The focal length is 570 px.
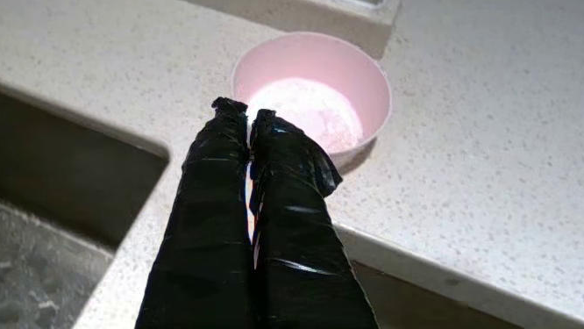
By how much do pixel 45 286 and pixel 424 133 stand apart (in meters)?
0.404

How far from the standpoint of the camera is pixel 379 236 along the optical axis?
1.462ft

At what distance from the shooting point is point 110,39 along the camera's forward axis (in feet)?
1.682

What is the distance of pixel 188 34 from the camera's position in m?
0.519

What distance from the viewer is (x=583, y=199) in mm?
487

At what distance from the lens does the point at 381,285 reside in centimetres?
48.0

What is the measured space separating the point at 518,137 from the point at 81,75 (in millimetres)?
377

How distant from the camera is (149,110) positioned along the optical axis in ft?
1.579

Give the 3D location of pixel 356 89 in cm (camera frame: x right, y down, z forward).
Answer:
(5.0, -6.1, 48.0)

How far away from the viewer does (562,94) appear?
54.8 cm

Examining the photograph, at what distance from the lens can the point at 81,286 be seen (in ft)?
1.884

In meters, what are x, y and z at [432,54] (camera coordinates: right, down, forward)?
(0.126, -0.101, 0.563)

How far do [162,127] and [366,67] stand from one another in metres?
0.171

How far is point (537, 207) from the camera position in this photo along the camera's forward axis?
1.568 ft

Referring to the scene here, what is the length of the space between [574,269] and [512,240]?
0.044 metres

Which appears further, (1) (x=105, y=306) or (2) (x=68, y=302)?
(2) (x=68, y=302)

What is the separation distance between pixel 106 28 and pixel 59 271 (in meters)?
0.261

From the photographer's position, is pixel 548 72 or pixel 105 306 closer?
pixel 105 306

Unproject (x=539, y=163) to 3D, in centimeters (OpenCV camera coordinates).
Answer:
(19.4, -0.1, 50.2)

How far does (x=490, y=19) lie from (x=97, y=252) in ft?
1.505
